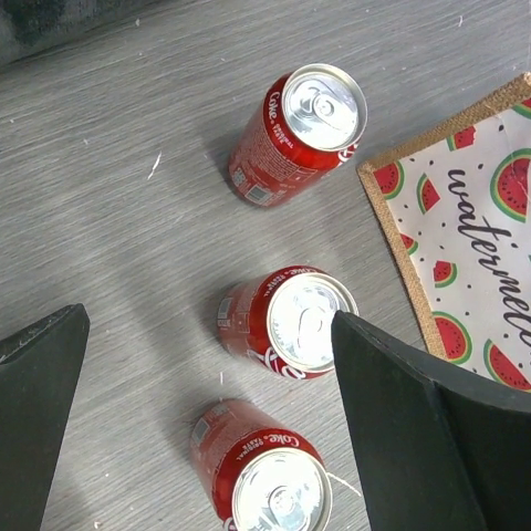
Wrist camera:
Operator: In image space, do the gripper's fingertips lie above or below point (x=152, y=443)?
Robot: Above
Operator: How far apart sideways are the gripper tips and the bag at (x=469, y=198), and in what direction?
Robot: Right 166 mm
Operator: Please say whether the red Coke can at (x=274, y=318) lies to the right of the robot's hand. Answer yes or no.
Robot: Yes
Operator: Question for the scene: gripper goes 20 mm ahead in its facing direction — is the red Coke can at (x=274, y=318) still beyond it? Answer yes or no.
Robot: Yes
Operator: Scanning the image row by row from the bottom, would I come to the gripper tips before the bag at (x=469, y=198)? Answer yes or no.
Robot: Yes
